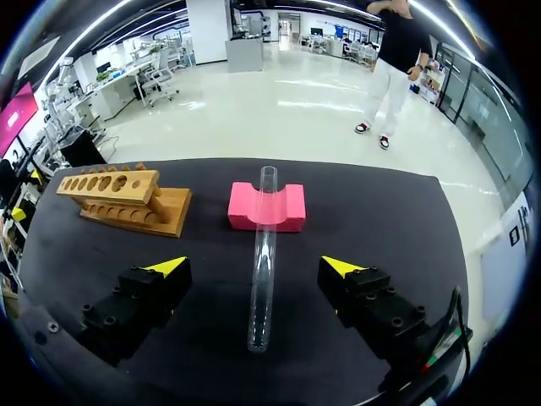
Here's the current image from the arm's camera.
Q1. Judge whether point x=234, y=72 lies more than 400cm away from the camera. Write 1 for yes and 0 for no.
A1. 0

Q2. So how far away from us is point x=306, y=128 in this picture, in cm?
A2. 169.9cm.

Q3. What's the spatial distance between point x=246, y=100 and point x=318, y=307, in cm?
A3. 240.8cm.

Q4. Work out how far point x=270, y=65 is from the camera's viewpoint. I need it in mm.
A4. 3212mm.

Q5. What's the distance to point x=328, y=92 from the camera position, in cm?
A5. 235.1cm.

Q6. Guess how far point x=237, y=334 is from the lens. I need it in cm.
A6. 13.8cm.

